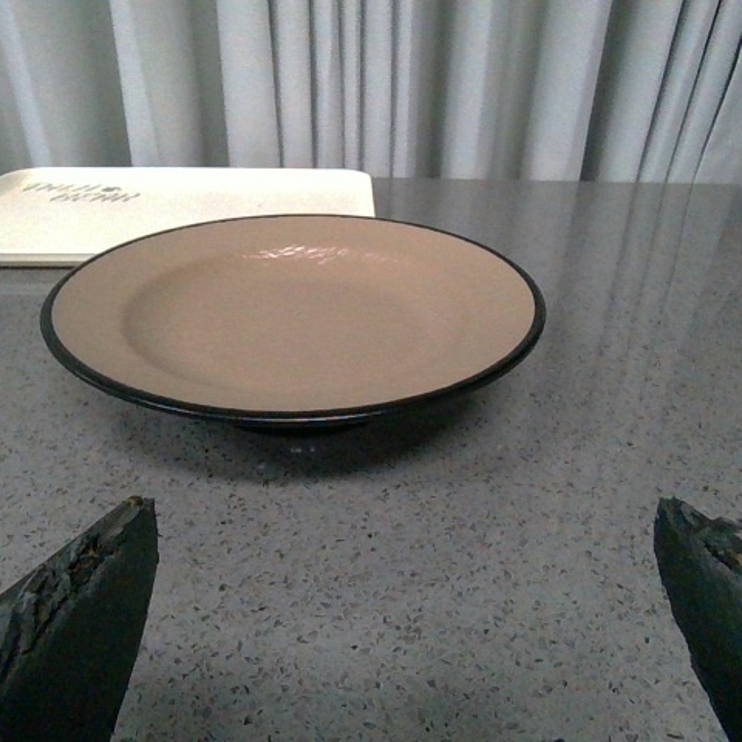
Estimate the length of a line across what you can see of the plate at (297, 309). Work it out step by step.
Actual size ~ 20.7 cm
Edges: (40, 323), (544, 323)
Size in the image = 544 - 40 = 504 px
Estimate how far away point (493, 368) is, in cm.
22.3
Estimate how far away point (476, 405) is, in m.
0.29
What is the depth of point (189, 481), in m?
0.24
